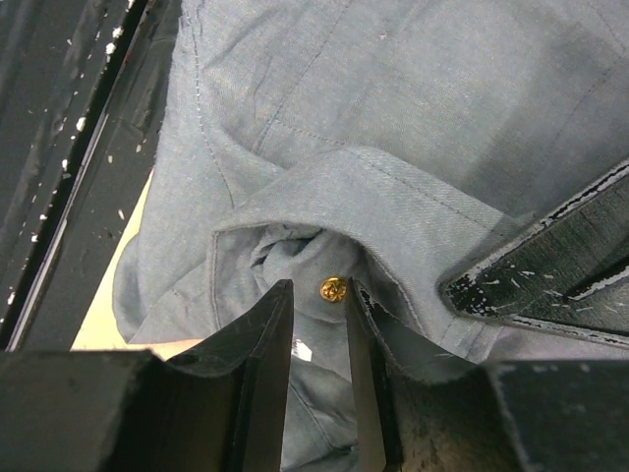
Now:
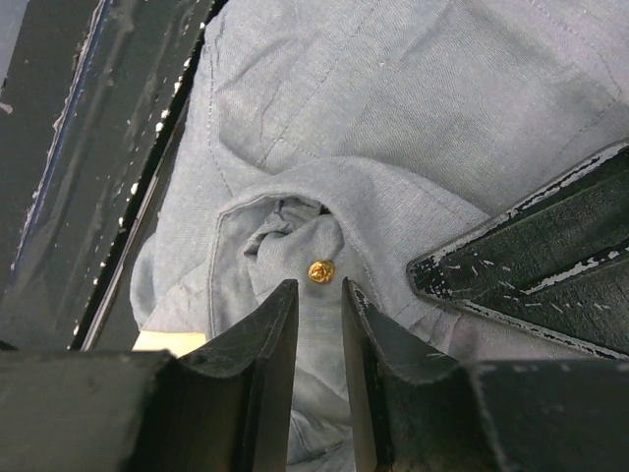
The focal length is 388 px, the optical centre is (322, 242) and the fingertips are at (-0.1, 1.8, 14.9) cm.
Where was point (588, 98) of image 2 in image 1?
[593, 57]
